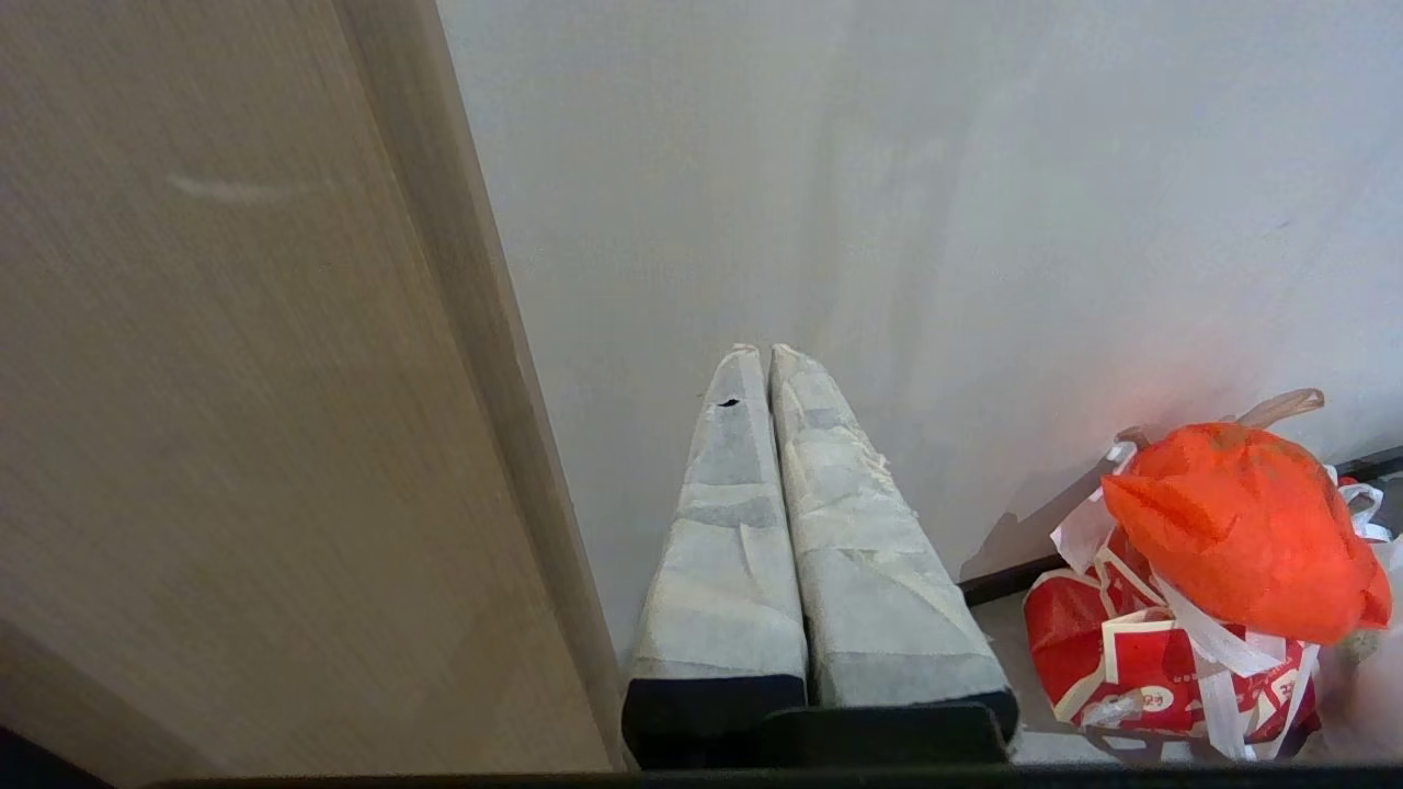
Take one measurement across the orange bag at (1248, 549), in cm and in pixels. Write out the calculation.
Physical size ≈ 19.1 cm
Endpoints: (1205, 424), (1279, 635)
Size in the image = √((1279 - 1205)² + (635 - 424)²) = 224 px
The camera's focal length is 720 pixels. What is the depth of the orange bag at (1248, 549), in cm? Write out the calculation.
Distance from the camera = focal length × physical size / size in the image = 720 × 19.1 / 224 = 61.4 cm
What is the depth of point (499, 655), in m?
0.357
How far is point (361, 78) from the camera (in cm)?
17.5
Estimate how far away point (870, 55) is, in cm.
37.6
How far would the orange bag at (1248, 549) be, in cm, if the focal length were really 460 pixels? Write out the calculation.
Distance from the camera = focal length × physical size / size in the image = 460 × 19.1 / 224 = 39.2 cm
